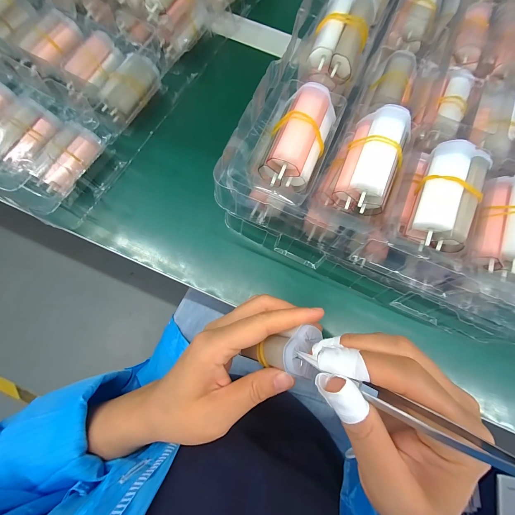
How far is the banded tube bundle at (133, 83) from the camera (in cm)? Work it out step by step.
Opposite edges: (151, 61), (109, 112)
Real span ~ 6.8 cm
Span in the image = sqrt((151 - 109)**2 + (112 - 61)**2) = 66 px
Focal length ~ 250 px
Distance = focal length * real span / span in the image = 250 * 6.8 / 66 = 25.8 cm
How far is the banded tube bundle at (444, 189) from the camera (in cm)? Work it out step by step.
Opposite edges: (465, 140), (427, 245)
Real span ~ 7.2 cm
Span in the image = sqrt((465 - 427)**2 + (245 - 140)**2) = 112 px
Distance = focal length * real span / span in the image = 250 * 7.2 / 112 = 16.1 cm
